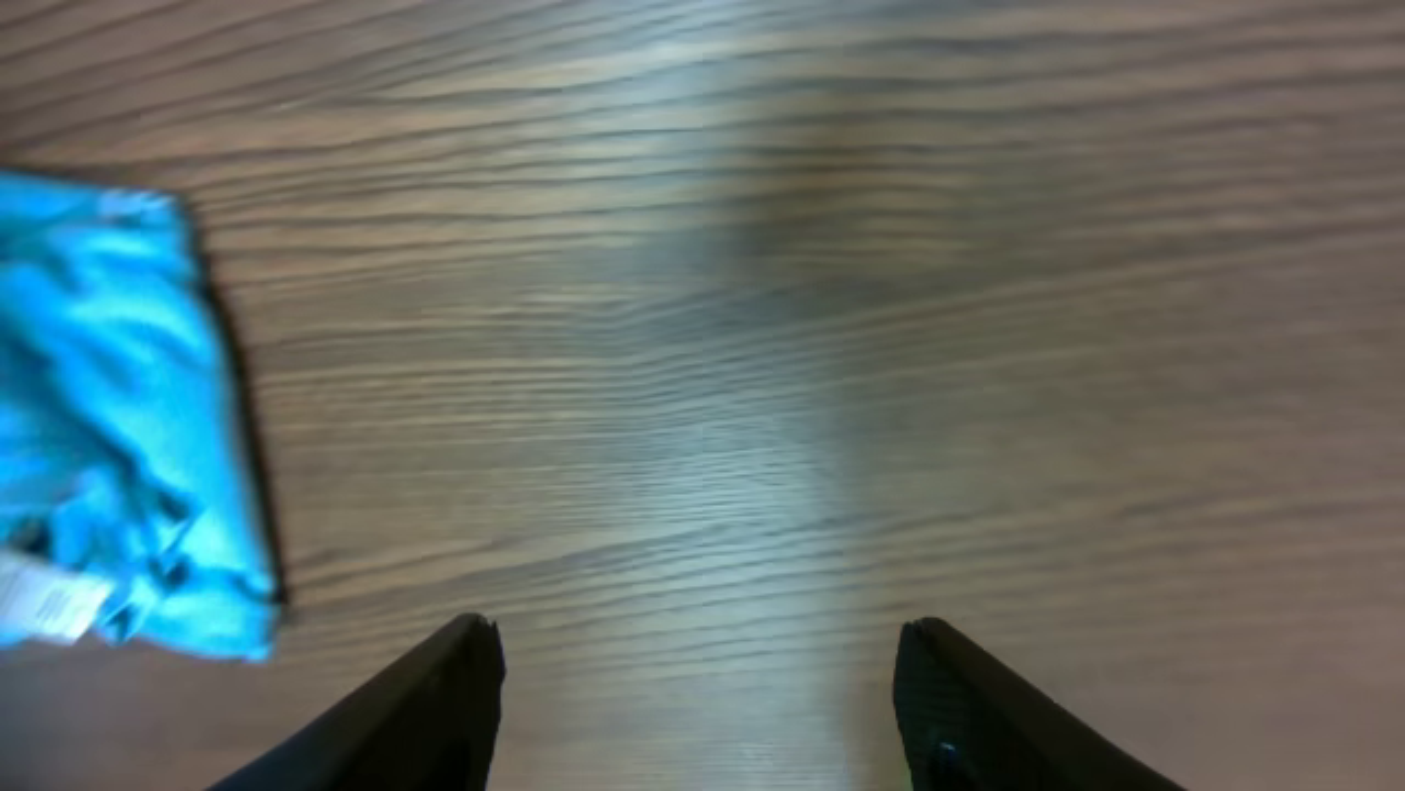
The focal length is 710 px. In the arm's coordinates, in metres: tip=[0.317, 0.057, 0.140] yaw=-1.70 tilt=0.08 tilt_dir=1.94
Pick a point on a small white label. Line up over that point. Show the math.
Small white label: pixel (51, 596)
Going straight down, the gripper lands at: (730, 293)
Gap right in the picture ~ -0.250 m
Gap up in the picture ~ -0.113 m
Picture right, in the arm's axes = (cos(yaw), sin(yaw)) = (cos(-1.70), sin(-1.70)) = (-0.129, -0.992)
Picture up, in the arm's axes = (-sin(yaw), cos(yaw)) = (0.992, -0.129)
Move = gap right * picture right + gap up * picture up = -0.250 * (-0.129, -0.992) + (-0.113) * (0.992, -0.129) = (-0.080, 0.263) m
Goal = tip + move = (0.317, 0.057) + (-0.080, 0.263) = (0.237, 0.320) m
Distance to move = sqrt((-0.080)**2 + 0.263**2) = 0.275 m
Lined up before moving (within 0.02 m)? 0.275 >= 0.02, so no
